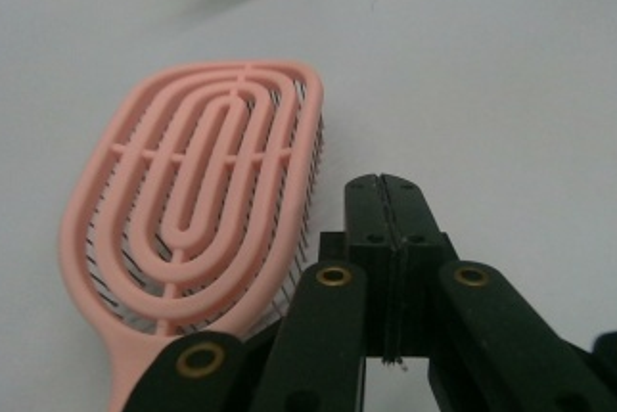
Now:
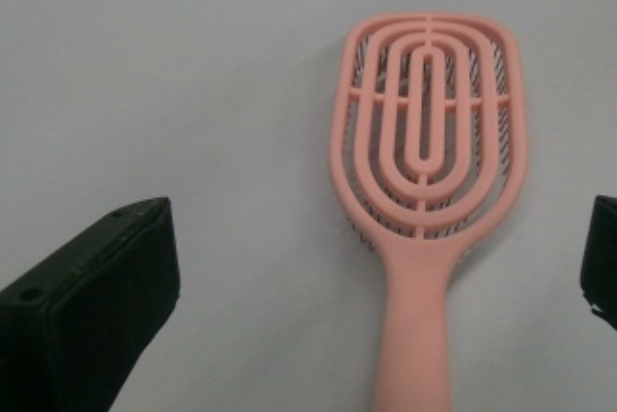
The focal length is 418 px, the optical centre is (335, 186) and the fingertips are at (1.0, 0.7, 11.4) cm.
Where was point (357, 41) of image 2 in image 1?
[145, 91]
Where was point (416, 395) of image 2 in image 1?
out of view
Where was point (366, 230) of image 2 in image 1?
[95, 324]
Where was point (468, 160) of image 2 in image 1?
[232, 229]
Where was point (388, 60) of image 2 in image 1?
[176, 112]
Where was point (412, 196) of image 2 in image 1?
[159, 278]
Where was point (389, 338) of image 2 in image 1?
out of view
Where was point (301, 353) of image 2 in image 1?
out of view
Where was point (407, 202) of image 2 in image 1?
[154, 285]
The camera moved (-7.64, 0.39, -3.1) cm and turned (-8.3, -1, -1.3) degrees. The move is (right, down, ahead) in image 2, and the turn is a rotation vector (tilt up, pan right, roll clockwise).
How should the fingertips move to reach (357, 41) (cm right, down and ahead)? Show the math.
Same point in image 1: (145, 91)
Lens distortion: small
With the camera's turn undone = (145, 91) rotated by (8.3, 1, 1.3) degrees = (148, 21)
Disparity in x = 148 − 357 = -209 px
Pixels from centre = 148 − 335 = -187 px
Depth = (focal length × move right − pixels from centre × move ahead) ÷ disparity = (418 × (-7.64) − (-187) × (-3.1)) ÷ (-209) = (-3193.52 − 579.7) ÷ (-209) = -3773.22 ÷ (-209) = 18.1 cm
Right of the camera = (x − centre x) × depth ÷ focal length = (357 − 335) × 18.1 ÷ 418 = 1.0 cm
Down from the camera = (y − centre y) × depth ÷ focal length = (41 − 186) × 18.1 ÷ 418 = -6.3 cm
From the fingertips = (right, down, depth) − fingertips = (1.0, -6.3, 18.1) − (1.0, 0.7, 11.4) = (0.0, -7.0, 6.7) cm
Would the fingertips close on that exact spot? no
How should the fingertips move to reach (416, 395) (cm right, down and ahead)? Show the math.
Same point in image 1: out of view, so can't triangulate
Depth ≈ 12.3 cm
Right of the camera = (x − centre x) × depth ÷ focal length = (416 − 335) × 12.3 ÷ 418 = 2.4 cm
Down from the camera = (y − centre y) × depth ÷ focal length = (395 − 186) × 12.3 ÷ 418 = 6.2 cm
From the fingertips = (right, down, depth) − fingertips = (2.4, 6.2, 12.3) − (1.0, 0.7, 11.4) = (1.4, 5.5, 0.9) cm
Would the fingertips close on that exact spot? no
